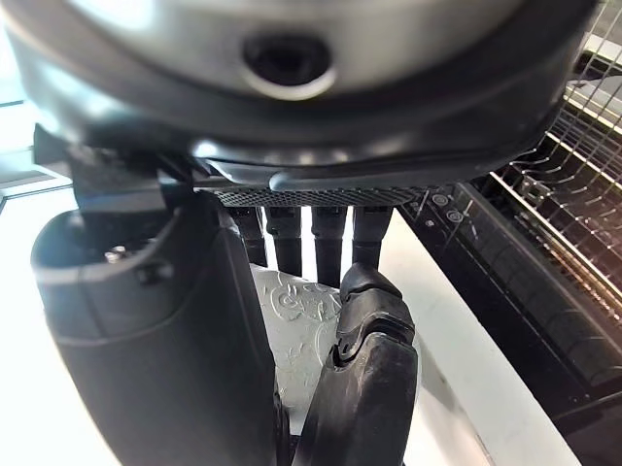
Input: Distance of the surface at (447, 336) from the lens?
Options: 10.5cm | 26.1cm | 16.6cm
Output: 16.6cm
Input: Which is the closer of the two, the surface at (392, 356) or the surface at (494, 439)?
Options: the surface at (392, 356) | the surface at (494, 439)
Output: the surface at (392, 356)
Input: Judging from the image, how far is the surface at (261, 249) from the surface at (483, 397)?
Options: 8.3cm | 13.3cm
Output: 13.3cm
